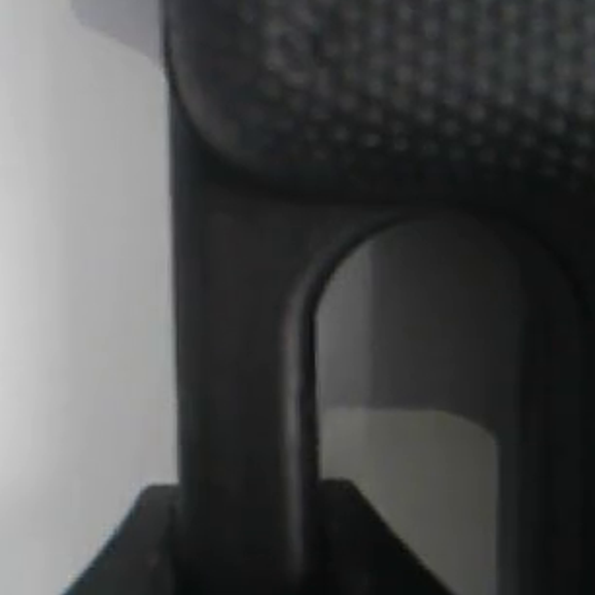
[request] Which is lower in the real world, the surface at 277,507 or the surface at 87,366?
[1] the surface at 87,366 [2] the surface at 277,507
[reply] [1]
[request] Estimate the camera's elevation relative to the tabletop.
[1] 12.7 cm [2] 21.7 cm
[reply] [1]
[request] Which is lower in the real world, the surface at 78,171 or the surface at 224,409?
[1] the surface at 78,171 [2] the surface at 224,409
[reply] [1]
